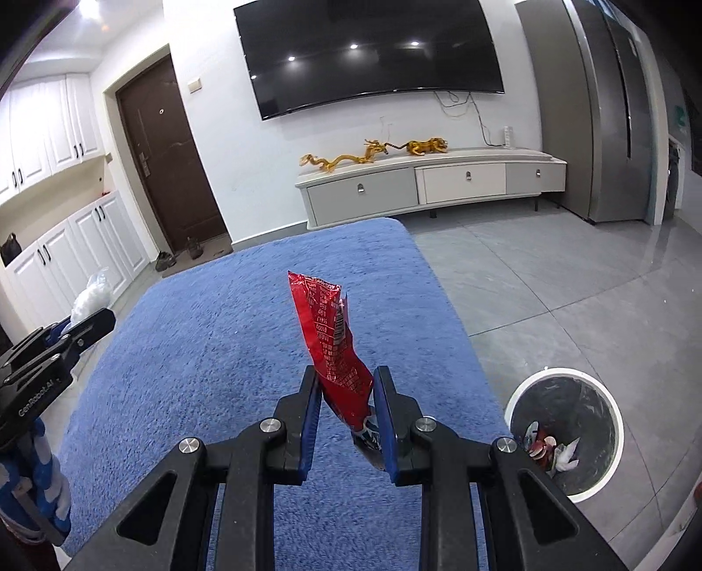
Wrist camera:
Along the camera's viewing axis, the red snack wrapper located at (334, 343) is 10 cm out.
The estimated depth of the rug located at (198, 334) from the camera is 32 cm.
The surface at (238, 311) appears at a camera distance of 34 cm.
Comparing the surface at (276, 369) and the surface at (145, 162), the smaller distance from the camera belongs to the surface at (276, 369).
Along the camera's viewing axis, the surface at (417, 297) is 28 cm out.
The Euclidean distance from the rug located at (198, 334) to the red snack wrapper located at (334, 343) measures 29 cm.
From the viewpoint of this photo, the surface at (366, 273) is 34 cm away.
